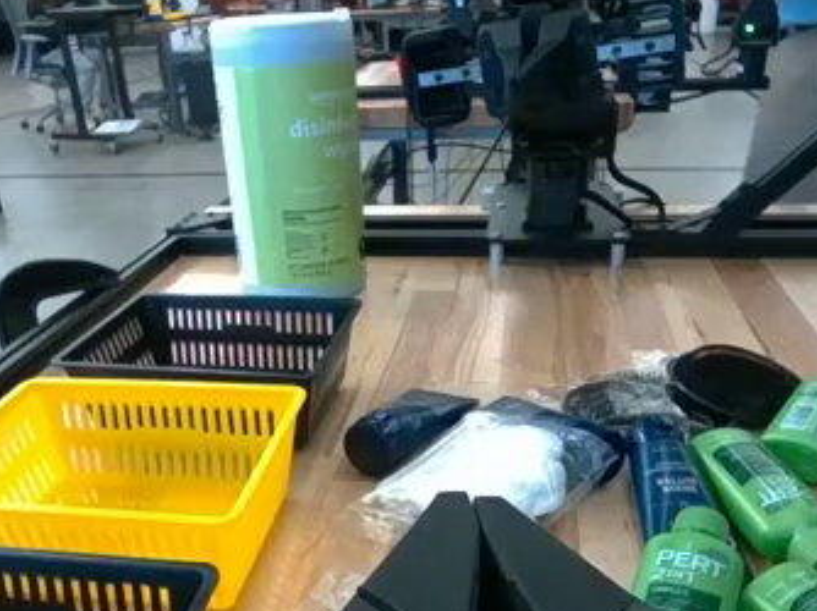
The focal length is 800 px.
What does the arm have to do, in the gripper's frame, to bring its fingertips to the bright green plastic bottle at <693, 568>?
Right: 10.3 cm / down: 10.6 cm / forward: 16.7 cm

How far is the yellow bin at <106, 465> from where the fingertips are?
35.2 cm

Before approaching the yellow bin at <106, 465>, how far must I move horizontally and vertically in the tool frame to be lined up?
Left: 16.5 cm / down: 11.7 cm

